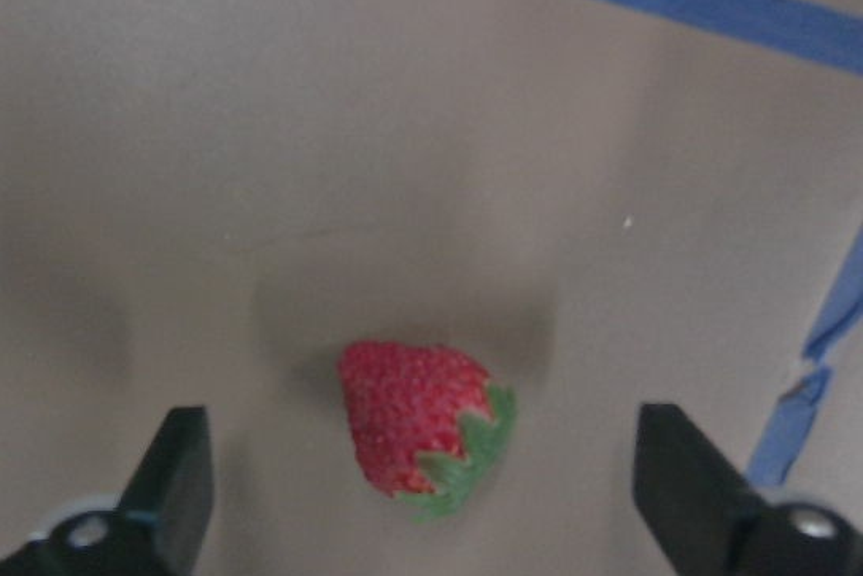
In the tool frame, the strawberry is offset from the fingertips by 0.1 centimeters to the right, 0.9 centimeters up and 1.7 centimeters back.
